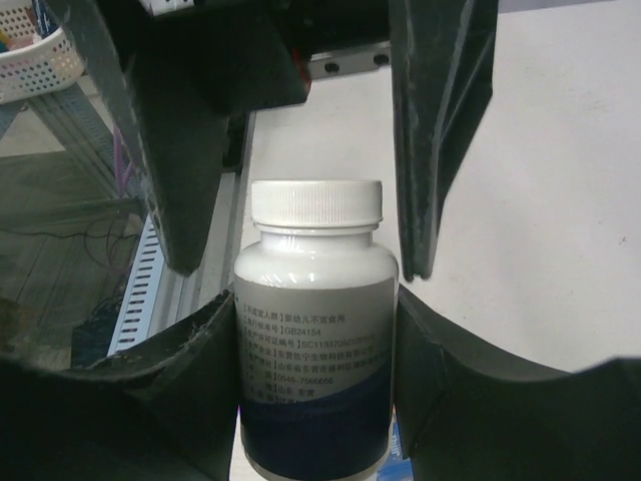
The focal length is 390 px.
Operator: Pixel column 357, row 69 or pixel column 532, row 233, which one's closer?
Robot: Pixel column 357, row 69.
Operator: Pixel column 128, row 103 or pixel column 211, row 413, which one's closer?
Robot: Pixel column 211, row 413.
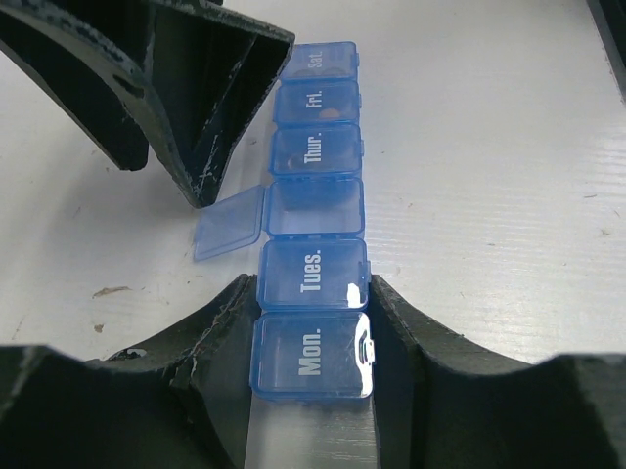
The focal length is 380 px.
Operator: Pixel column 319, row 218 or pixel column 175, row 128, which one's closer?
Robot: Pixel column 175, row 128.
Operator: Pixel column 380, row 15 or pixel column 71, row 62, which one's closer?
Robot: Pixel column 71, row 62.
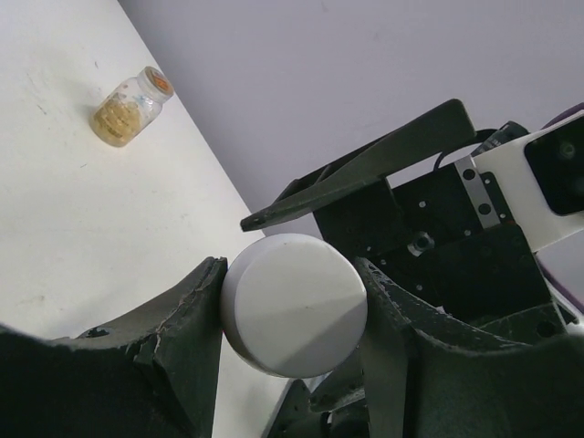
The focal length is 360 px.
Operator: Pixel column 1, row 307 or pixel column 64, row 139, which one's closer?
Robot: Pixel column 1, row 307.
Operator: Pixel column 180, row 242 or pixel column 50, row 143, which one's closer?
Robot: Pixel column 50, row 143.
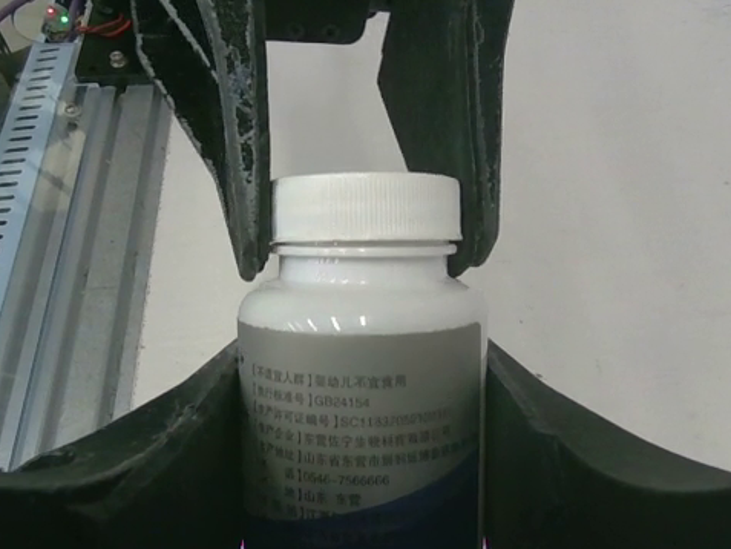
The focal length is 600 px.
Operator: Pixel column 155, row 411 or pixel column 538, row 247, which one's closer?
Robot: Pixel column 155, row 411.
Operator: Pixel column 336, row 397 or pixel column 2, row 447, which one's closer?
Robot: Pixel column 336, row 397.
